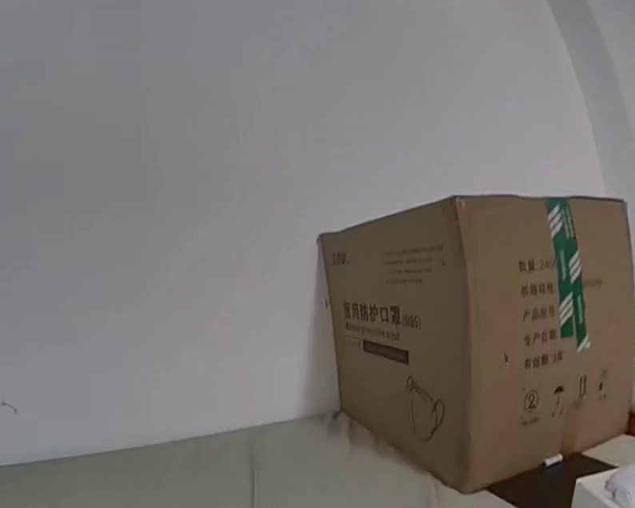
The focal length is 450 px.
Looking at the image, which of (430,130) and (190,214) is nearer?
(190,214)

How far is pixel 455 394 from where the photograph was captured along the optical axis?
2.567 feet

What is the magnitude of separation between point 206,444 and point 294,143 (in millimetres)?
860

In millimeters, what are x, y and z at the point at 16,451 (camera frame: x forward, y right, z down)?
(938, -790, 519)

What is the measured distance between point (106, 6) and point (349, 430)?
4.441 feet

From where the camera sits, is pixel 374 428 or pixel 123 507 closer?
pixel 123 507

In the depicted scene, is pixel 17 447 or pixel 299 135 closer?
pixel 17 447

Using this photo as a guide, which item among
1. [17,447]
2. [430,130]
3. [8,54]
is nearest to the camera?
[17,447]

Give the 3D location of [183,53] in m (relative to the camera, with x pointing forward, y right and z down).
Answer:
(1.218, -0.331, -0.589)

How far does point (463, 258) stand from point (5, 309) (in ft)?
3.498

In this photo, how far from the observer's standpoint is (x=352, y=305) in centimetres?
117.4

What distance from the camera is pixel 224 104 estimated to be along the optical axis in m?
1.245

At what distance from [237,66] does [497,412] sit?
1084 mm

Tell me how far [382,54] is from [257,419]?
1.203 m

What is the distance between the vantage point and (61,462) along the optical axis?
93.5 cm

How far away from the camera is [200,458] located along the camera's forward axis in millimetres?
953

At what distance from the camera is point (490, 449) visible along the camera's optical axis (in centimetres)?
75.1

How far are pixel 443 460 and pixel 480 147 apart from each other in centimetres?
111.2

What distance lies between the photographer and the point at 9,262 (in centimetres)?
99.0

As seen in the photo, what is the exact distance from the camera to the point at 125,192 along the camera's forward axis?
1.122m

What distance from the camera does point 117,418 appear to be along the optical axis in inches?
41.64

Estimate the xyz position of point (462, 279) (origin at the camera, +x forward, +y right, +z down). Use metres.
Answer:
(0.757, 0.243, 0.032)

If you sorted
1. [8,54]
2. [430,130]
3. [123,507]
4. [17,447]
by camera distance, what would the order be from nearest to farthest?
[123,507] < [17,447] < [8,54] < [430,130]
